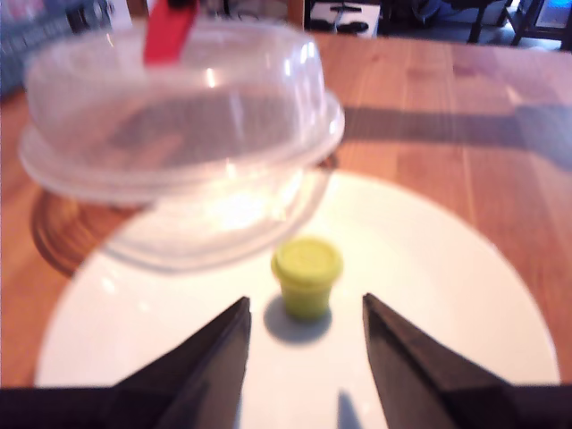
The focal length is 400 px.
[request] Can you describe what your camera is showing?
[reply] A small yellow-green cup-shaped item sits on a white round plate on a wooden table, with a clear dome-shaped cover at the upper left and two dark gripper fingers in front.
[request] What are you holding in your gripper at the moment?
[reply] Nothing; the gripper is open and empty.
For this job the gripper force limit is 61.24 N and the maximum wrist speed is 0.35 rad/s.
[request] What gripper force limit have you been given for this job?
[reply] The gripper force limit is 61.24 N.
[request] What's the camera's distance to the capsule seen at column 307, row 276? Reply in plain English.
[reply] Maybe 16.5 centimetres.
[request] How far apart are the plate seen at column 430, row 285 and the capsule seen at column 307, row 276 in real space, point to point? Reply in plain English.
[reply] They're about 7.0 centimetres apart.
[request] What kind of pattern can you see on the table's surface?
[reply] The table has a wood-grain pattern in reddish-brown tones.
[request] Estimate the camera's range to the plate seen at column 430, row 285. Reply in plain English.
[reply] It's roughly 19.8 centimetres from the lens.
